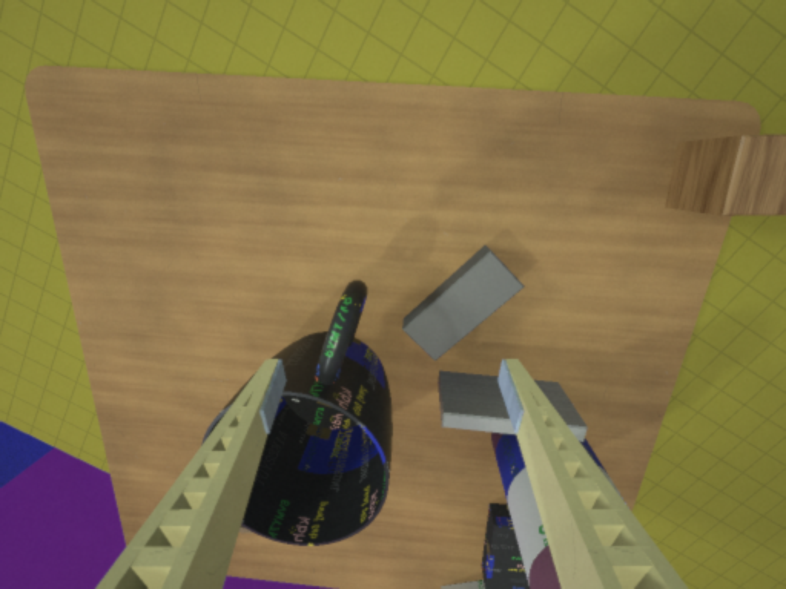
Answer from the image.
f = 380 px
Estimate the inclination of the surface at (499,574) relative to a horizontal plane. 0 deg
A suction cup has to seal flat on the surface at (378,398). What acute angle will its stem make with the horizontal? 3 deg
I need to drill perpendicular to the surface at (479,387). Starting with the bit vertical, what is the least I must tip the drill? 90 deg
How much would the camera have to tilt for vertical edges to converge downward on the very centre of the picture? 19 deg
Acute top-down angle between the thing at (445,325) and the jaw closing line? 45 deg
